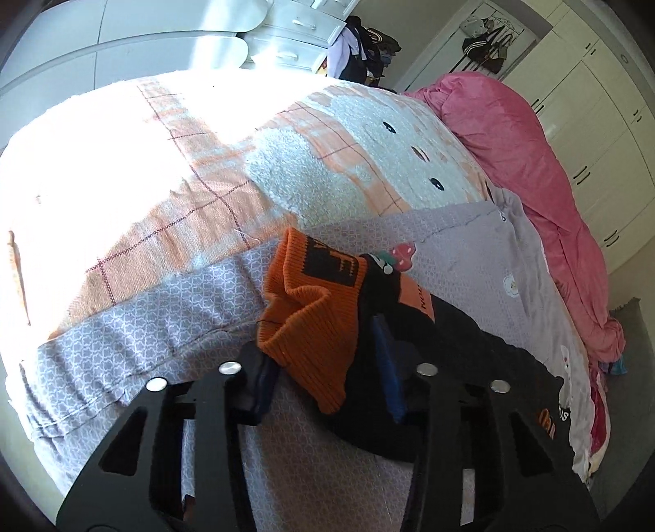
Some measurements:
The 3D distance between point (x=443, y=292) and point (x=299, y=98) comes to 27.6 centimetres.
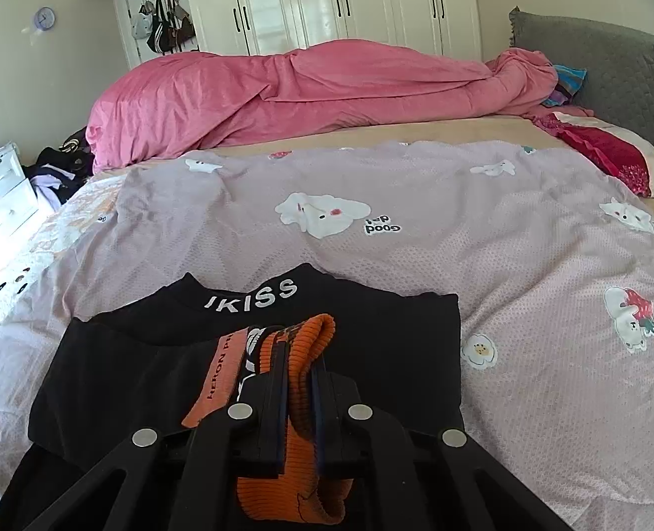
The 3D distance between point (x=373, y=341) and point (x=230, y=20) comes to 266.1 centimetres.
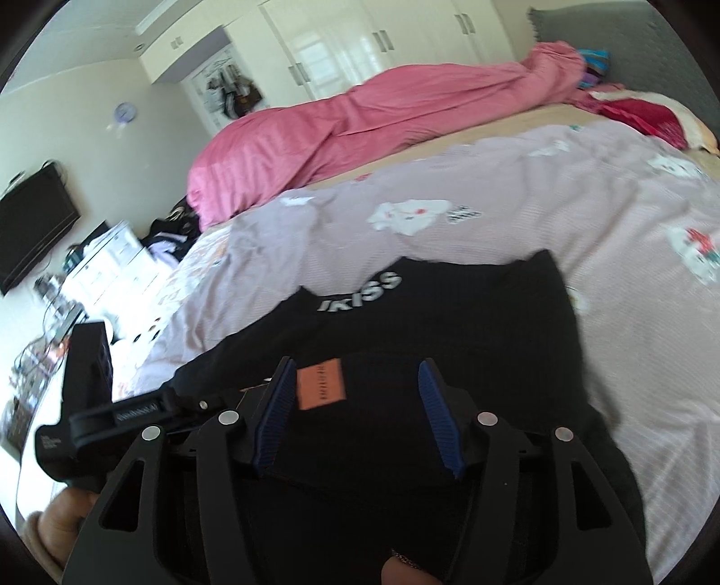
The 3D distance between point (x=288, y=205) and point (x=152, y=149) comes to 239.7 centimetres.
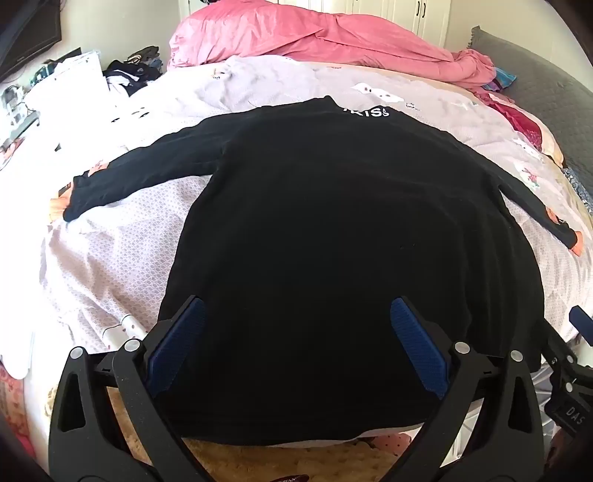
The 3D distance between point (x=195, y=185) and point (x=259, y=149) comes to 8.3 centimetres.
